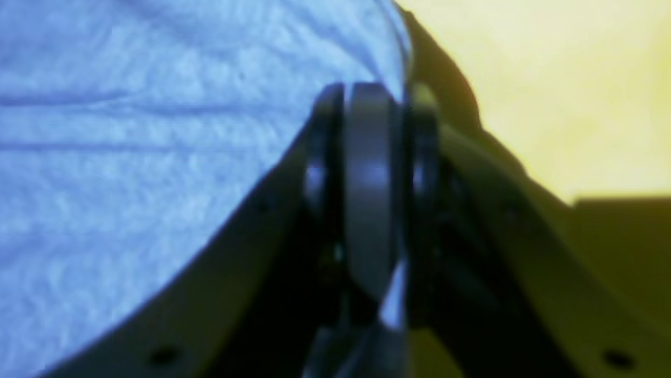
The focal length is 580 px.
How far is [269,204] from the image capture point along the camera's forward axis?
0.088 m

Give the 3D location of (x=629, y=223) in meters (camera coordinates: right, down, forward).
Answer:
(0.079, 0.009, 0.150)

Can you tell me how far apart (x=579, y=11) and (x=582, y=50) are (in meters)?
0.012

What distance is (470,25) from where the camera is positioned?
164mm

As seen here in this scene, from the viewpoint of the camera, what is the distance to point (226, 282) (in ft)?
0.235

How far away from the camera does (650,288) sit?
0.148 meters

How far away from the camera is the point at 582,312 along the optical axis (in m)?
0.064

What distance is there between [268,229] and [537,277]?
0.120ft

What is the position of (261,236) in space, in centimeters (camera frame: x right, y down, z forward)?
(-1.0, 0.6, 8.0)

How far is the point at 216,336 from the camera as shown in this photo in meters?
0.063

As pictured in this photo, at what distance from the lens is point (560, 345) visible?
59 millimetres

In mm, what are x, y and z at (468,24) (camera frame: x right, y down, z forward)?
(39, -48, 164)

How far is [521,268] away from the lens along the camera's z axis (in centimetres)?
7.2

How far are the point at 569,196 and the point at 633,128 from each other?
26 mm

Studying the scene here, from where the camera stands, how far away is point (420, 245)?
3.80 inches
